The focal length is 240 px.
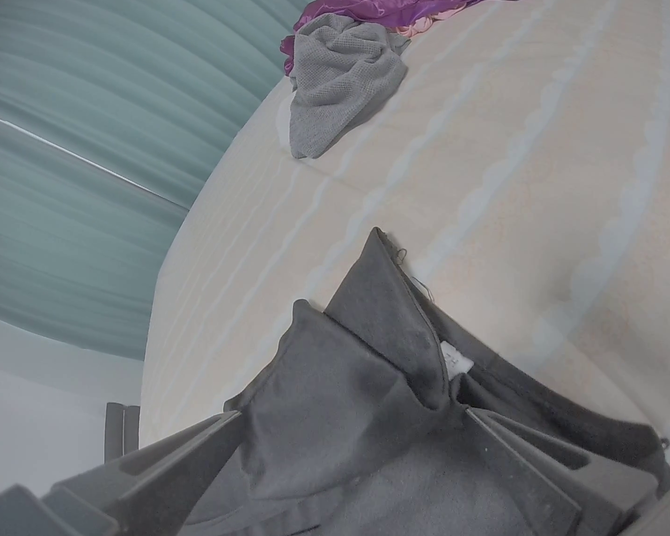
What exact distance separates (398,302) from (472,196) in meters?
0.082

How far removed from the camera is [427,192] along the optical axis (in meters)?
0.162

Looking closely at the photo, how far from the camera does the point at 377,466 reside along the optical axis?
10.2cm

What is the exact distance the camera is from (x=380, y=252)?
151 millimetres

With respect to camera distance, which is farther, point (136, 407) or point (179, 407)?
point (136, 407)

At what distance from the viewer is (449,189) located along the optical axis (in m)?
0.151

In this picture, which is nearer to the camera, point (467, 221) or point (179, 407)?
point (467, 221)

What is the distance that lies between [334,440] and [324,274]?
0.125 m

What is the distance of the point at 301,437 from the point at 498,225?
0.190m

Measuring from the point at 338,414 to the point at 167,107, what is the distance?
1638 millimetres

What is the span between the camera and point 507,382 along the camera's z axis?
3.34 inches

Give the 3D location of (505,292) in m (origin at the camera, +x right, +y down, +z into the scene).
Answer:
(0.085, 0.011, 0.105)

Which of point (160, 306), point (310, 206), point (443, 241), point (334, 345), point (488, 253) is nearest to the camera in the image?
point (488, 253)

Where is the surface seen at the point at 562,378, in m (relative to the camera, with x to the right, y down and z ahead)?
(0.098, 0.045, 0.072)

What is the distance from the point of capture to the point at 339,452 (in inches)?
4.84

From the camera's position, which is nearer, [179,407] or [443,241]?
[443,241]

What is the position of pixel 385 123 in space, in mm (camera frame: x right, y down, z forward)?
(50, -148, 228)

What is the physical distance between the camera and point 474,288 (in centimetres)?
11.7

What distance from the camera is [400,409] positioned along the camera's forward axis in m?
0.107

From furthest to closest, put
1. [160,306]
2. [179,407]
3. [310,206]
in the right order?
1. [160,306]
2. [179,407]
3. [310,206]

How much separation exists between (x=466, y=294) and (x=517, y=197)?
0.217ft

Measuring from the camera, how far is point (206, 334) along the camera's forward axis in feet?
1.104

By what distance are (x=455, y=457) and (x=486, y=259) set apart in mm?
100
